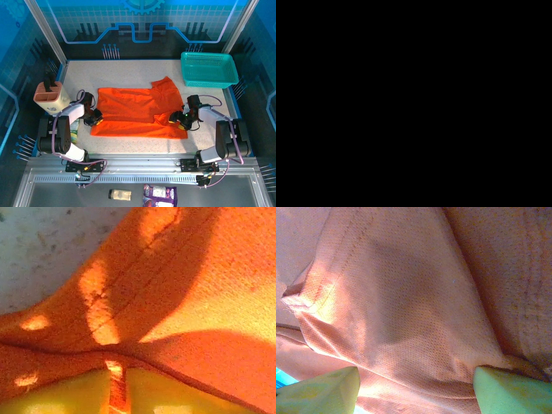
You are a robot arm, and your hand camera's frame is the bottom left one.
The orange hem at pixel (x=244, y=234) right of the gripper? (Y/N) Y.
